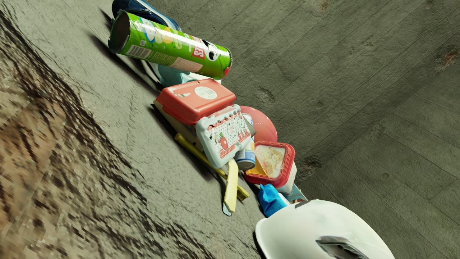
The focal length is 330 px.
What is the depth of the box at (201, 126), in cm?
58.1
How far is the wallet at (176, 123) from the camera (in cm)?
57.4
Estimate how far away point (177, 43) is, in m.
0.569
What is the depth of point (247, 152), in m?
0.786
